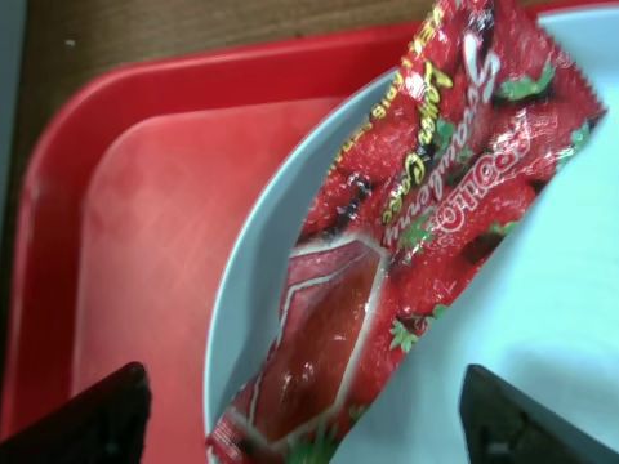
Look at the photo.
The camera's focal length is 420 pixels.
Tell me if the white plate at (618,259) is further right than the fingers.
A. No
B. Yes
B. Yes
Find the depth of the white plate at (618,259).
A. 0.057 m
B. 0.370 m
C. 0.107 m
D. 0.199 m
C. 0.107 m
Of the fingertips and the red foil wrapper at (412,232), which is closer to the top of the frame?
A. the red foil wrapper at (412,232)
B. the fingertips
A. the red foil wrapper at (412,232)
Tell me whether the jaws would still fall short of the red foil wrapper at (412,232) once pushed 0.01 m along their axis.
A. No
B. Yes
B. Yes
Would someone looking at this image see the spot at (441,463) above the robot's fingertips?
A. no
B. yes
A. no
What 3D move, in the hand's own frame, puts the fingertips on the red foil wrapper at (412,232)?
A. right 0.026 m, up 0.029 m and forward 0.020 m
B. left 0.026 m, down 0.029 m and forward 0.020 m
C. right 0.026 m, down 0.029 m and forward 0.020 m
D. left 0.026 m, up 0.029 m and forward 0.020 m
A. right 0.026 m, up 0.029 m and forward 0.020 m
